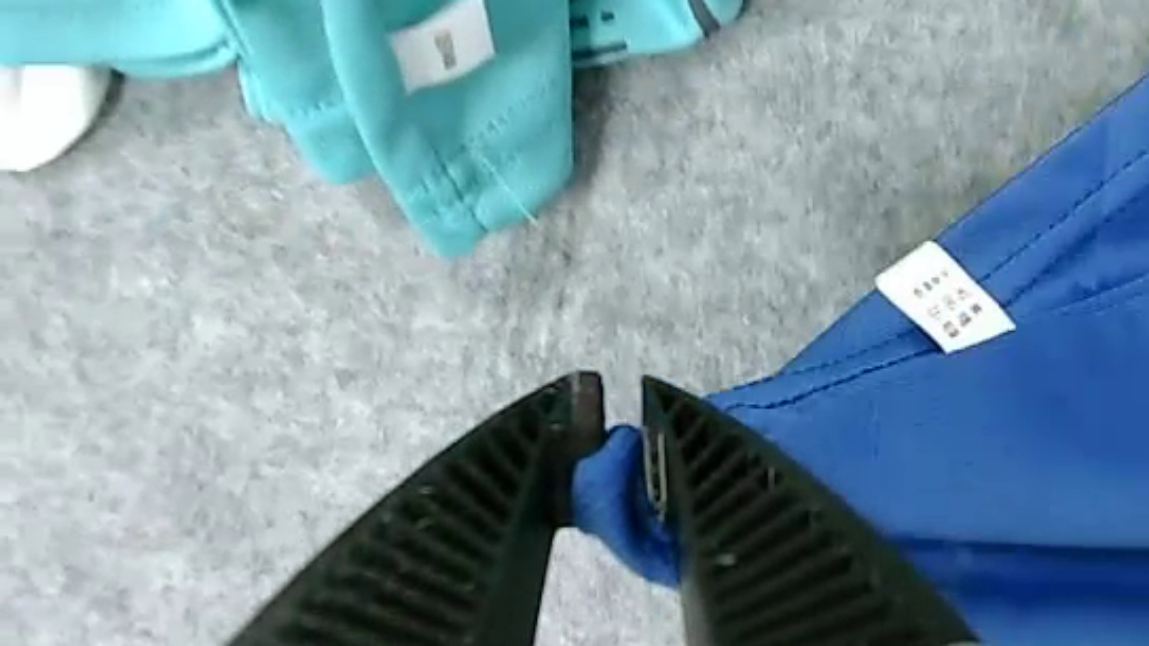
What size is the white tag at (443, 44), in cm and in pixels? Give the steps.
Actual size ≈ 1.7 cm
Endpoints: (400, 66), (487, 22)
Size in the image = sqrt((487 - 400)^2 + (66 - 22)^2) = 97 px
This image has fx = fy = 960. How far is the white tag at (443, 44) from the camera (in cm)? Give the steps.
Depth = focal length * actual size / size in the image = 960 * 1.7 / 97 = 16.8 cm
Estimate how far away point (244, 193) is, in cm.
21.1
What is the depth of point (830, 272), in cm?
19.3
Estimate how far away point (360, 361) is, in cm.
20.9
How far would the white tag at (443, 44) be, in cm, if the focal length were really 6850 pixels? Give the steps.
Depth = focal length * actual size / size in the image = 6850 * 1.7 / 97 = 120.1 cm
